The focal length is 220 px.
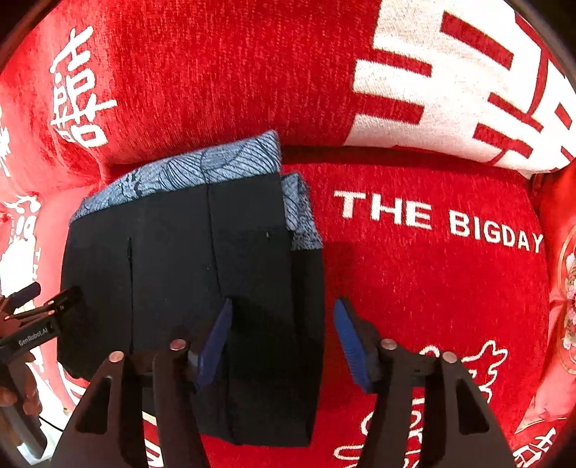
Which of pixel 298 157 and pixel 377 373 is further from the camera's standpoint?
pixel 298 157

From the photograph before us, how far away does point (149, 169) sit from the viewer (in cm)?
14.0

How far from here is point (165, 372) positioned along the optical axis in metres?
0.057

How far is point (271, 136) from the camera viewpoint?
120mm

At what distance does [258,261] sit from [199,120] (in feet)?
0.395

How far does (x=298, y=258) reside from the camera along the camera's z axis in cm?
13.8

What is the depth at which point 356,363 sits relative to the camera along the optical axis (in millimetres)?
78

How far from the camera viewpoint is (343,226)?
0.618 ft

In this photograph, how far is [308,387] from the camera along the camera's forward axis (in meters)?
0.116

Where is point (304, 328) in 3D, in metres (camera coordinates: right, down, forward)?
(0.013, 0.053, 0.131)

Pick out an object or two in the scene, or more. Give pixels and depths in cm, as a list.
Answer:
- black pants (201, 274): 12.7 cm
- red seat cover (432, 288): 16.6 cm
- folded blue patterned garment (201, 166): 12.6 cm

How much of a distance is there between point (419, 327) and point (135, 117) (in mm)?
304

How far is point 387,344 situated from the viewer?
0.074 meters

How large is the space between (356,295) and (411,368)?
0.366 ft

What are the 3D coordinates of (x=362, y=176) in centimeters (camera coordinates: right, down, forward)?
(7.6, -6.4, 19.8)

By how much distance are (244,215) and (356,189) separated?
0.120 m

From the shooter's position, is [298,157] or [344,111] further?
[298,157]

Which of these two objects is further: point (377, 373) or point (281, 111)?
point (281, 111)
